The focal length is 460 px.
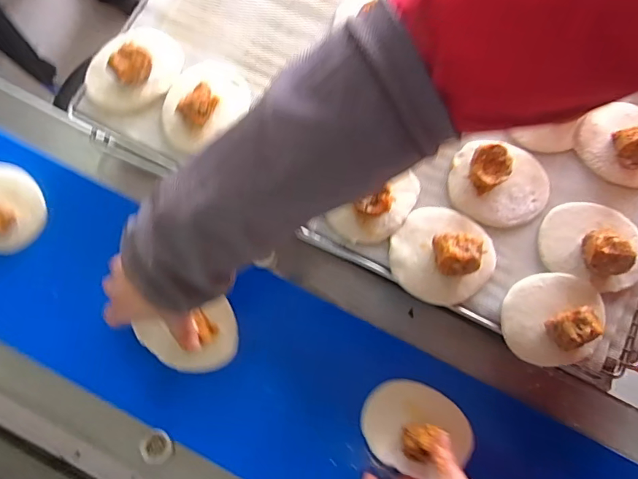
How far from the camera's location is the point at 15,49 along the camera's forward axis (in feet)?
3.75

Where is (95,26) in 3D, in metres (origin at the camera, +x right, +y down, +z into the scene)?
(-0.690, -0.656, 1.405)

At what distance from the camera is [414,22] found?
0.25 m

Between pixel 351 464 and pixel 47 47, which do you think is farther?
pixel 47 47

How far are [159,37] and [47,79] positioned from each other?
0.92 metres

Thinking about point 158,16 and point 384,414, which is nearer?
point 384,414

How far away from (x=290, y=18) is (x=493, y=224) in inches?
12.32

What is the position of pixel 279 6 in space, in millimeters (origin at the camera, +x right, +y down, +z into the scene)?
(-44, -259, 508)

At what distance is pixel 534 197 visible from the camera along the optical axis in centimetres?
45.9

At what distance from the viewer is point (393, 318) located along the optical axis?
1.630ft

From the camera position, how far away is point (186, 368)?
483 millimetres

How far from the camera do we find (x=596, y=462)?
0.45 metres

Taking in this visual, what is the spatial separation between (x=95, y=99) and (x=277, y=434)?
1.316 feet

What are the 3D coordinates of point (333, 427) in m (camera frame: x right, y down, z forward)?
(0.015, 0.197, 0.478)

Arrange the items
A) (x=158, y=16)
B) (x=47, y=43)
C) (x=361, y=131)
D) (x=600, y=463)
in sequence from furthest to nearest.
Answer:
1. (x=47, y=43)
2. (x=158, y=16)
3. (x=600, y=463)
4. (x=361, y=131)

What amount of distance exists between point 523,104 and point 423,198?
0.21m

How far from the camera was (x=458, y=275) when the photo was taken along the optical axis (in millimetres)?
435

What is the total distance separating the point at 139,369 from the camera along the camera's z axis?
47.9 centimetres

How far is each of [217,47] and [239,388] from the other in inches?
14.57

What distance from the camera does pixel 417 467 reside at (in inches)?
17.56

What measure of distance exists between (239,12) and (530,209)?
14.87 inches

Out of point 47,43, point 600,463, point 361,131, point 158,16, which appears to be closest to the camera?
point 361,131
